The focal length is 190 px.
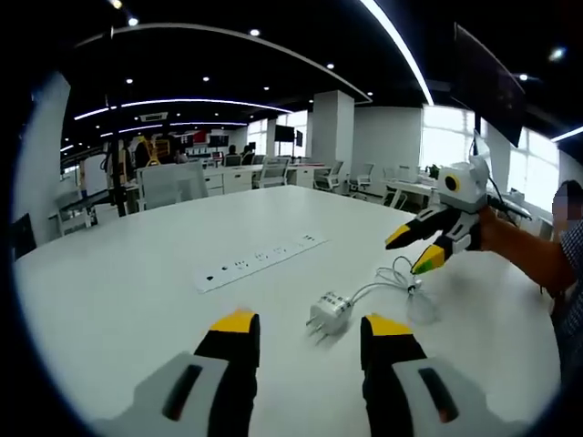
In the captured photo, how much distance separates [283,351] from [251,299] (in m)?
0.094

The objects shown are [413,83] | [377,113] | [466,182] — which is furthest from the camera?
[377,113]

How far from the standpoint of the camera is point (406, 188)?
1930 mm

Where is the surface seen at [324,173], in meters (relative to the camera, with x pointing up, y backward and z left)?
(0.951, -3.552, -0.375)

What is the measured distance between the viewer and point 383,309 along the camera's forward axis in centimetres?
22.6

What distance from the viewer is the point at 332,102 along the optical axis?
11.832 ft

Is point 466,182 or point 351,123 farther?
point 351,123

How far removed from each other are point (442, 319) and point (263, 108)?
6253 mm

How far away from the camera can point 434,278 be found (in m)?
0.283

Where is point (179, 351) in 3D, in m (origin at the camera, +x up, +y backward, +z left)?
(-0.137, -0.138, 0.134)

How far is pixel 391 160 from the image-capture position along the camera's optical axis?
422.2cm

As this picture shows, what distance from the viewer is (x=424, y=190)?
1741 millimetres

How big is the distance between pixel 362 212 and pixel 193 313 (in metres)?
0.583

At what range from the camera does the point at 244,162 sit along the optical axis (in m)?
4.547

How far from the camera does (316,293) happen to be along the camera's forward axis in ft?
0.849

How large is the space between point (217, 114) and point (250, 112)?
1088 millimetres

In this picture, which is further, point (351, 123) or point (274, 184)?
point (351, 123)

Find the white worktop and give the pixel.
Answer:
(118, 291)
